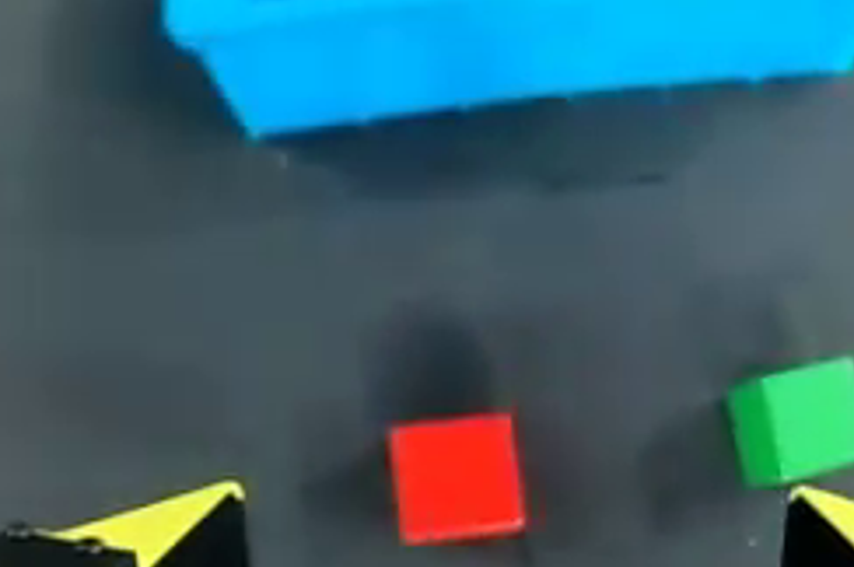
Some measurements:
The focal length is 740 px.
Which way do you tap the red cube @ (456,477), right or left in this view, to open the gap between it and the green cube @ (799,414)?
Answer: left
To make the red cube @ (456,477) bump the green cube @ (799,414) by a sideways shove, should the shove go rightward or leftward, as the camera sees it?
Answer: rightward
